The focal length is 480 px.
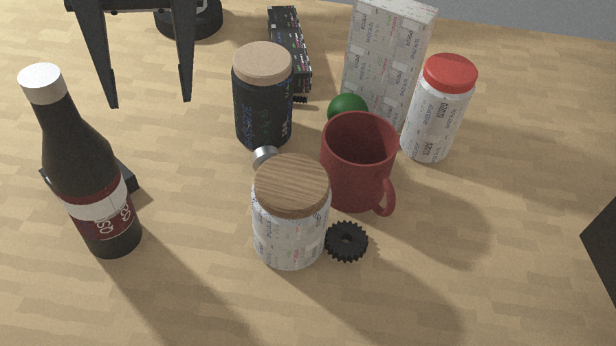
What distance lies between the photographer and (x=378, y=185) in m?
0.549

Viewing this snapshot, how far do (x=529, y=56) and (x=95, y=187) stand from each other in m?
0.715

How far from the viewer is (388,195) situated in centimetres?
51.7

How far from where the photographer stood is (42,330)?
469 mm

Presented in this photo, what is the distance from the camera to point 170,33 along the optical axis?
2.517ft

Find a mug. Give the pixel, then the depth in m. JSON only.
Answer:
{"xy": [359, 147], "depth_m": 0.612}

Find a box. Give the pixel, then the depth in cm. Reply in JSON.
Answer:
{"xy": [293, 41], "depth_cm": 73.2}

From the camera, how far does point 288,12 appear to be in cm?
78.2

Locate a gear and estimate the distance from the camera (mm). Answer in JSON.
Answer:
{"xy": [342, 247], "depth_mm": 535}

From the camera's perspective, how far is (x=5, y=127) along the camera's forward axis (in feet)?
2.084

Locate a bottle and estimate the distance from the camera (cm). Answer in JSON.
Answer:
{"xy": [81, 167], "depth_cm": 41.2}

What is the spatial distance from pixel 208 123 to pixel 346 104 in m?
0.194

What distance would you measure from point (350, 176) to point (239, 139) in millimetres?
181

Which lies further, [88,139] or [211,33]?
[211,33]

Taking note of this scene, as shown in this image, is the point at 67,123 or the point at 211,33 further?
the point at 211,33

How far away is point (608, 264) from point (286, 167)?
31.6 centimetres

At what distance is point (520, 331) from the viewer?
0.499m

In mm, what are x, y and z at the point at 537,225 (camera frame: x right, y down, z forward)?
(283, 65, 587)

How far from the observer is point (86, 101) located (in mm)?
676

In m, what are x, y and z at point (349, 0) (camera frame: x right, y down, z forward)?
(0.220, -0.913, 2.518)

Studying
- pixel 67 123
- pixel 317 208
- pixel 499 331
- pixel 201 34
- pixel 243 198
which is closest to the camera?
pixel 67 123
